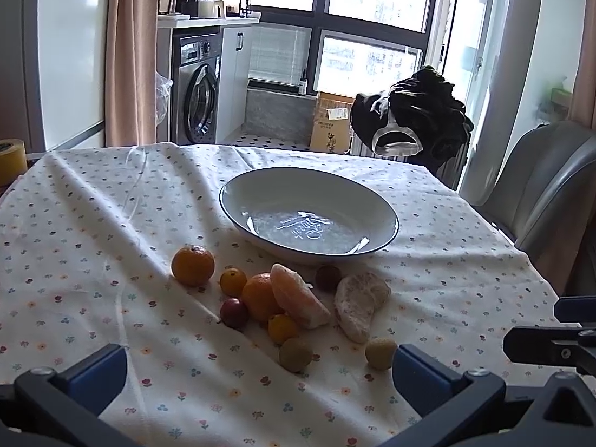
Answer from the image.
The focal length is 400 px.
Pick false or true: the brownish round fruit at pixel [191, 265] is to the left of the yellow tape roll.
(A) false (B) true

A

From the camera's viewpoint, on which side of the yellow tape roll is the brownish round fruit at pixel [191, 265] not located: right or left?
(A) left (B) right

A

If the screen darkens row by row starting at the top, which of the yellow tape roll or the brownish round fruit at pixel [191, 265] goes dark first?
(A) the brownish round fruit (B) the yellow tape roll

B

